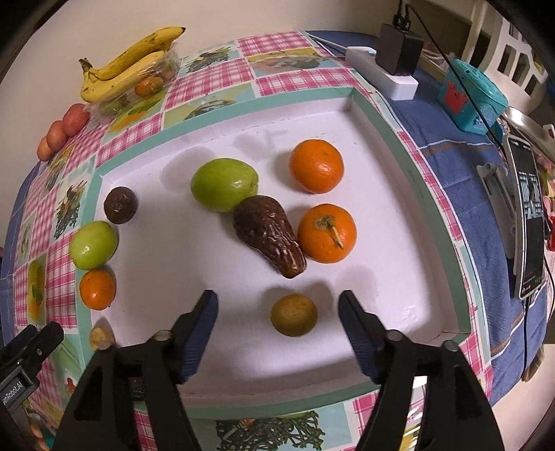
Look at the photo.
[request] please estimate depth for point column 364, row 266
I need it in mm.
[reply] Its depth is about 136mm.
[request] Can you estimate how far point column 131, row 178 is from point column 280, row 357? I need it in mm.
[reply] They're about 224mm apart.
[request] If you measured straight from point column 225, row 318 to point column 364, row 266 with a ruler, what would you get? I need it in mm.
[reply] It comes to 101mm.
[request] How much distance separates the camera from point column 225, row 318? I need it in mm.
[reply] I'd say 134mm.
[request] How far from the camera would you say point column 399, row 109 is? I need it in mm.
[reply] It's roughly 184mm from the lens.
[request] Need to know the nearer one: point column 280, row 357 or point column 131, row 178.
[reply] Point column 280, row 357 is closer to the camera.
